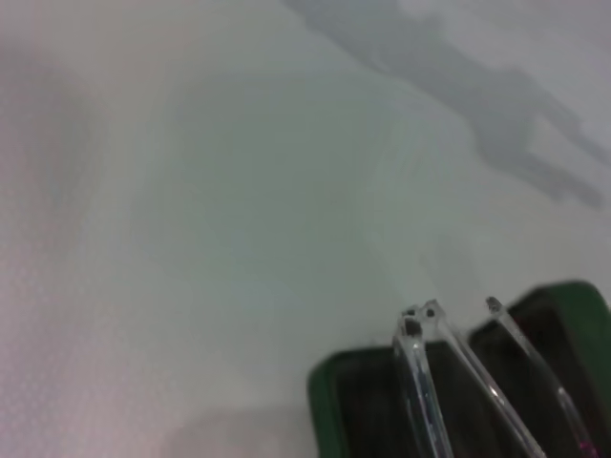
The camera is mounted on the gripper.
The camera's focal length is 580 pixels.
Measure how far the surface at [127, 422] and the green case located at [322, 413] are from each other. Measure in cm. roughly 5.7 centimetres
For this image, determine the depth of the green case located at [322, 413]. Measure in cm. Depth: 18.0 centimetres.
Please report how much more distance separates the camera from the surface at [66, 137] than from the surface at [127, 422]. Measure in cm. Approximately 3.5 centimetres.
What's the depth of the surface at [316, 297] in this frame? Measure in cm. Its depth is about 20.9 centimetres.
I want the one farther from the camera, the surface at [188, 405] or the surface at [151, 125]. That's the surface at [151, 125].
